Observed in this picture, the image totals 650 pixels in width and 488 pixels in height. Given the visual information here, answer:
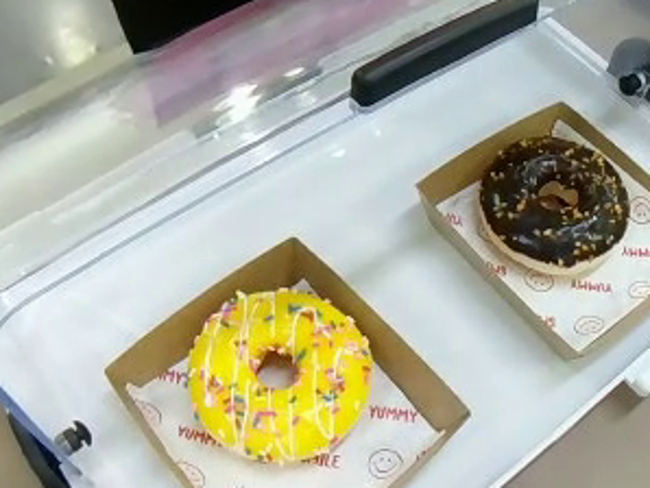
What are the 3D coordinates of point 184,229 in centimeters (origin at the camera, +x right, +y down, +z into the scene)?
(-8.8, -0.9, 48.5)

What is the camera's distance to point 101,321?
0.45 meters

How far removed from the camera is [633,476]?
0.40 metres

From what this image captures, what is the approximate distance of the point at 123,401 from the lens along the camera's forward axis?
0.40 m

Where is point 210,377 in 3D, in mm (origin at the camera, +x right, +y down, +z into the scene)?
(-59, 67, 396)

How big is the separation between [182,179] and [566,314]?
26.2 cm

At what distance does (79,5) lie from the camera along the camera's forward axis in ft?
6.53

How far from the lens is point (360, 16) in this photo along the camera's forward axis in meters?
0.33

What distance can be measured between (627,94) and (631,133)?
0.099 feet

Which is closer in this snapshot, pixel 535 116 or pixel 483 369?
pixel 483 369

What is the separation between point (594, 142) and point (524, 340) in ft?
0.48

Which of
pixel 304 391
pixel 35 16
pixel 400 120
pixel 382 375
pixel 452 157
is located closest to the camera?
pixel 304 391

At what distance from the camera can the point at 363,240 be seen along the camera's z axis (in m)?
0.48

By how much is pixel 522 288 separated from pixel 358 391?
12.5 centimetres

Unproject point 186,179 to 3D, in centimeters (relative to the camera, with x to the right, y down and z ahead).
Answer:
(-4.9, -2.3, 27.7)

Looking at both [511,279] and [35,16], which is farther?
[35,16]

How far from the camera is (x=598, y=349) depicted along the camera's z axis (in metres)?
0.43

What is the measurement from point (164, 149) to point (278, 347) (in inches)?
5.93

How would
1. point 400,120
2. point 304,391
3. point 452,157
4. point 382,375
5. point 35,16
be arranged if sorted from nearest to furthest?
point 304,391, point 382,375, point 452,157, point 400,120, point 35,16

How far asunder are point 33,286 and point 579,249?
308mm

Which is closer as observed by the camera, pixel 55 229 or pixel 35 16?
pixel 55 229

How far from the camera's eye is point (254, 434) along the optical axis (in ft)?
1.26

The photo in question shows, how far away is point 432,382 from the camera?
0.40 metres
